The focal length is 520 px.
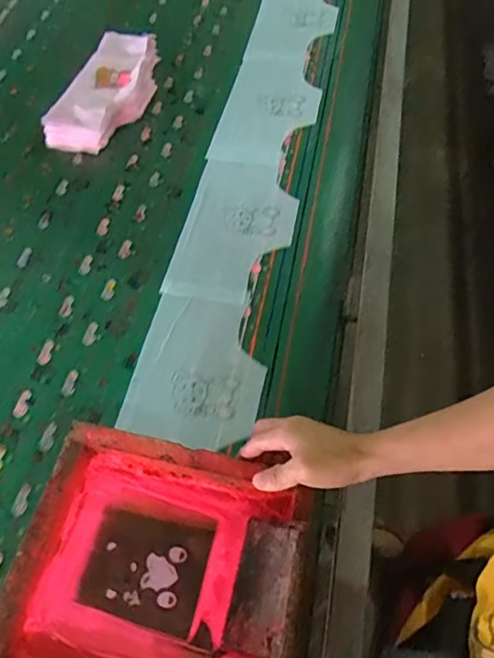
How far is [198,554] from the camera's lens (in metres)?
0.533

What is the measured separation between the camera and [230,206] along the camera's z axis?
81.5 centimetres

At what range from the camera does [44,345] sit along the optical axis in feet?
2.306

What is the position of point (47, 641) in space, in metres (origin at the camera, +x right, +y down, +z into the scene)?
(-0.184, 0.289, 0.480)

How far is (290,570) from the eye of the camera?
46.8cm

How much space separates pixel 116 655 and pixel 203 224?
0.566 metres

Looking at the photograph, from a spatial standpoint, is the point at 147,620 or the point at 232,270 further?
the point at 232,270

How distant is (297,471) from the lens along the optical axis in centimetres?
47.0

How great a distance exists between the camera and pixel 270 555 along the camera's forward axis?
1.603 feet

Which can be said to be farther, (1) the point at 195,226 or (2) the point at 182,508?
(1) the point at 195,226

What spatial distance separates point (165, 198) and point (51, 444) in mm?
415

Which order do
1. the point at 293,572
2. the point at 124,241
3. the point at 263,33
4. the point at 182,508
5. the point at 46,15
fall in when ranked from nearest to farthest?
the point at 293,572, the point at 182,508, the point at 124,241, the point at 263,33, the point at 46,15

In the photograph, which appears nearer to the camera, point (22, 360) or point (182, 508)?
point (182, 508)

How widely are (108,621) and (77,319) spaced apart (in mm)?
384

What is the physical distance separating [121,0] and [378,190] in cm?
74.3

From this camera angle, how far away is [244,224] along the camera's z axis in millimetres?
795

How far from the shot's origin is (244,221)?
31.42 inches

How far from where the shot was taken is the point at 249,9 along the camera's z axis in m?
1.064

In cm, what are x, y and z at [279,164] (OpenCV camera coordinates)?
(5.3, -27.3, 86.0)

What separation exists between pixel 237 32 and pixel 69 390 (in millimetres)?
795

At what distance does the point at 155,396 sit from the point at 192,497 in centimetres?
15.1

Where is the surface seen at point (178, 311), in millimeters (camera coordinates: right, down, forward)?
(-95, -24, 723)

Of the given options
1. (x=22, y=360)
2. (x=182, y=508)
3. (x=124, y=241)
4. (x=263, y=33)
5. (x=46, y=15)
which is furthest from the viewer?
(x=46, y=15)
